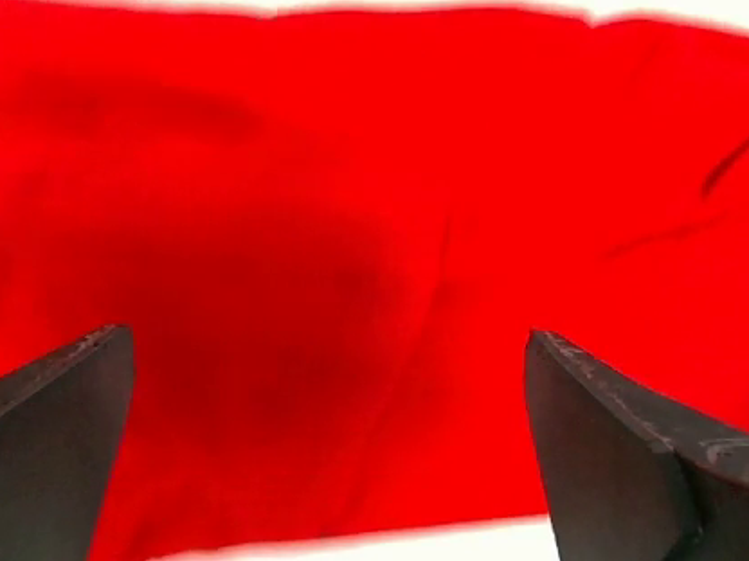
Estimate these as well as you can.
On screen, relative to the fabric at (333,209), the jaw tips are lower.
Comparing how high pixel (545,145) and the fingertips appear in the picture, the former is higher.
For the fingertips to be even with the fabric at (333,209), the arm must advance 3.5 inches.
